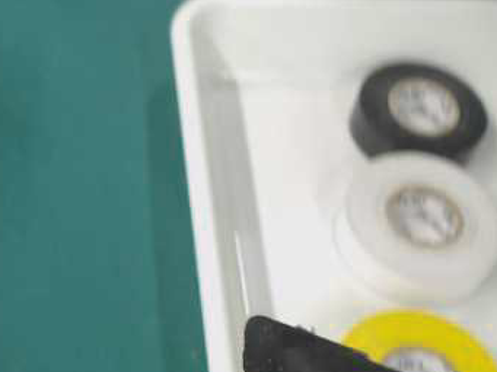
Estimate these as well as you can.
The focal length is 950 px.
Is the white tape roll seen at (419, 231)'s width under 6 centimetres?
no
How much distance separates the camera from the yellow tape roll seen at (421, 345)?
40.6 centimetres
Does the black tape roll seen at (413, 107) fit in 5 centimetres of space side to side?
no
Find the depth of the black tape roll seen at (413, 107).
48.6 centimetres
